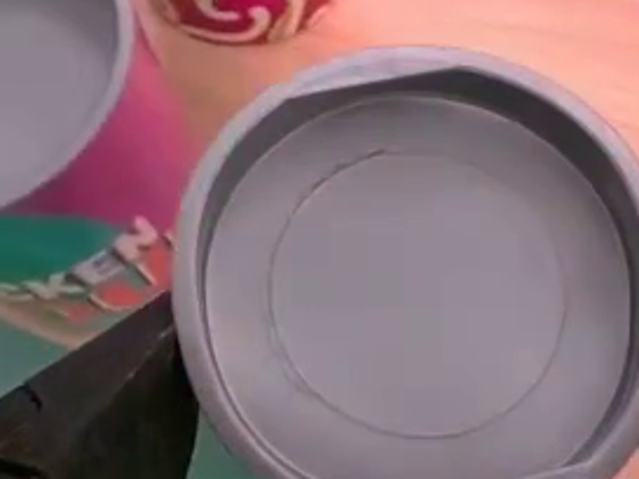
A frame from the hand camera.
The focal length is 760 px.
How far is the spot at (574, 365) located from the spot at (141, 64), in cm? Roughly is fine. I'd say 9 cm.
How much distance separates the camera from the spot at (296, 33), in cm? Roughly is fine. Somewhere near 23 cm.
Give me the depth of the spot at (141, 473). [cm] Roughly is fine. 8 cm, roughly.
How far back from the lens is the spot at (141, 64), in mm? Roughly 132 mm.
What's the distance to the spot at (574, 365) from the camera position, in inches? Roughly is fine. 4 in from the camera.
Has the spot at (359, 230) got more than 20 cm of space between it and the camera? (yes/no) no
